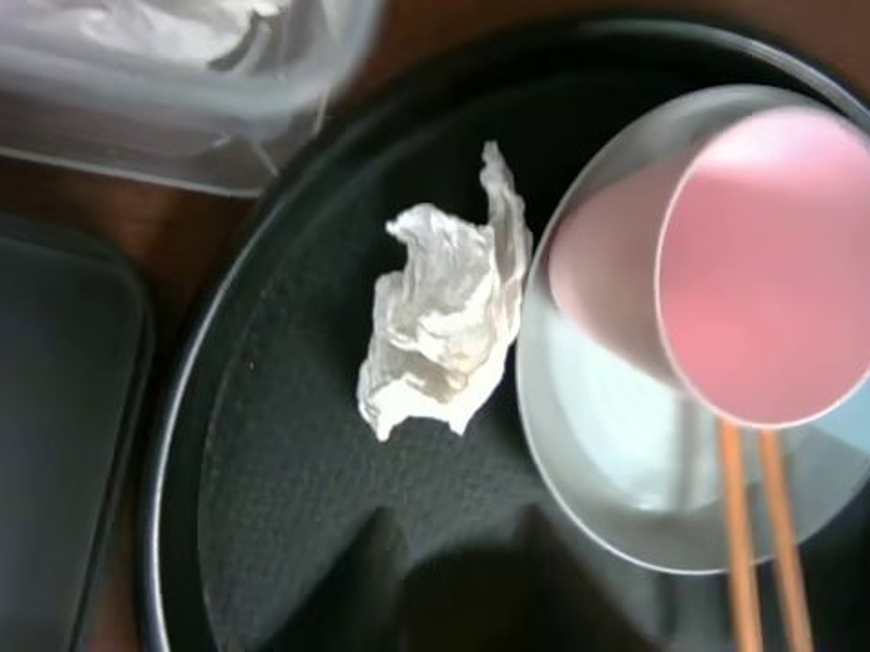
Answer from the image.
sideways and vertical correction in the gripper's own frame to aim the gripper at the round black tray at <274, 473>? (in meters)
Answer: left by 0.064 m and down by 0.061 m
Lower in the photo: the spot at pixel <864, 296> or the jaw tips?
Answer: the jaw tips
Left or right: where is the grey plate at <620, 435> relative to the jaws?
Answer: right
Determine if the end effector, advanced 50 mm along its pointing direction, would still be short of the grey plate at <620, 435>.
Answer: yes
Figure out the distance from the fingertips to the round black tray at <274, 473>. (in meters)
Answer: 0.125 m
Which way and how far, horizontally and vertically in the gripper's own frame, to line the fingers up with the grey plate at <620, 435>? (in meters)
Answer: right by 0.064 m and down by 0.071 m
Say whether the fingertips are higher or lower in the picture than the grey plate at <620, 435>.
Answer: lower
